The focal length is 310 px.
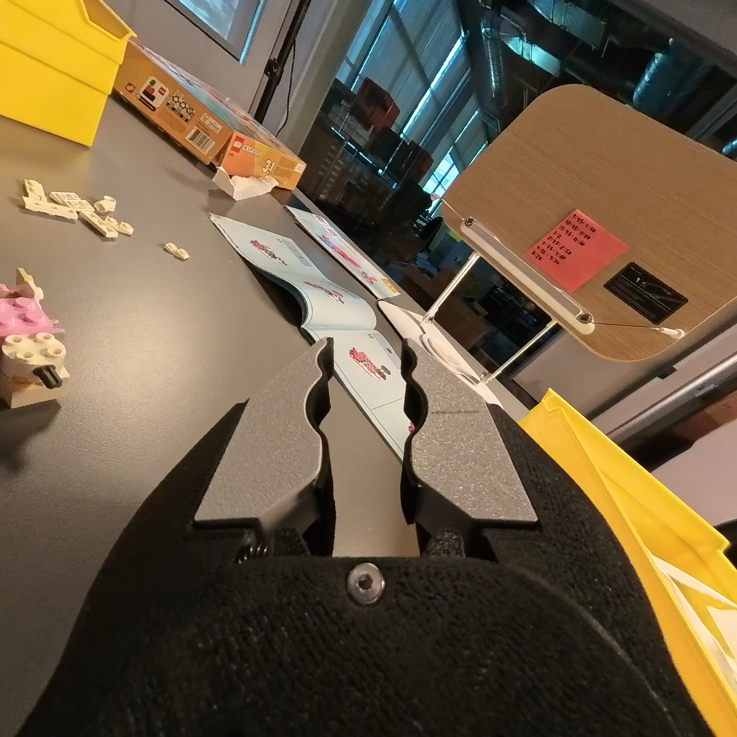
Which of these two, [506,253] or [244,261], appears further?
[506,253]

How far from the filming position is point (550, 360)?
364.8 centimetres

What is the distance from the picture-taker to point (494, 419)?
88mm

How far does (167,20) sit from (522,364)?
445.2cm

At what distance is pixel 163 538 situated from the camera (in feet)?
0.20

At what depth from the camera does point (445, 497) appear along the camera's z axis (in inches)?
2.65

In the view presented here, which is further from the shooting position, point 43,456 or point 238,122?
point 238,122

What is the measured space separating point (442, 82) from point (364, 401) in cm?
592.3

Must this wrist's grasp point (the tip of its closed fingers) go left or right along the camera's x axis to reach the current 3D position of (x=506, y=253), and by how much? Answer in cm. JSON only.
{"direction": "right", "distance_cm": 17.9}

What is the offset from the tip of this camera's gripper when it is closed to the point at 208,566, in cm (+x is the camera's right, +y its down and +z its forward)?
(-2.9, 4.9, -9.7)

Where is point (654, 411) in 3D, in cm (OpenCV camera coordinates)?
(284.6, 43.0, 307.6)

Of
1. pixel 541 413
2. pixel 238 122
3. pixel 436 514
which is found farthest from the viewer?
pixel 238 122

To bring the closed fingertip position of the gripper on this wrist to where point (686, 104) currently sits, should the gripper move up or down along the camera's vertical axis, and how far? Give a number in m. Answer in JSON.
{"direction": "up", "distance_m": 2.355}

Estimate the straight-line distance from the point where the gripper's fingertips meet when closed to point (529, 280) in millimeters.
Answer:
322

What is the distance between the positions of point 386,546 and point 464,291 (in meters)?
4.06

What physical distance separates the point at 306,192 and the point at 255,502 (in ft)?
13.68

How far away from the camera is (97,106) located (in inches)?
10.49

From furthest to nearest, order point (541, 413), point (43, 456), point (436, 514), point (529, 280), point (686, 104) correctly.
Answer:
point (686, 104)
point (529, 280)
point (541, 413)
point (43, 456)
point (436, 514)

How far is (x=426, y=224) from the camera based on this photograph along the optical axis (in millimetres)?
4313

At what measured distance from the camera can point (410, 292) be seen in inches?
125.13

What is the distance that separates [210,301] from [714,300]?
49.8 centimetres

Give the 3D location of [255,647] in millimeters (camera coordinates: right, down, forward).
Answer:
(-16, 39, 43)

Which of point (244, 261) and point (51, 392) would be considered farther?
point (244, 261)

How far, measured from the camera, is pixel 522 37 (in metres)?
3.35

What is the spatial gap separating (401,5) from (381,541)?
5.23 meters

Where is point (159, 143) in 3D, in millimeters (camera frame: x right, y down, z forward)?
(-271, -292, 401)

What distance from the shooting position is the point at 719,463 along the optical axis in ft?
7.67
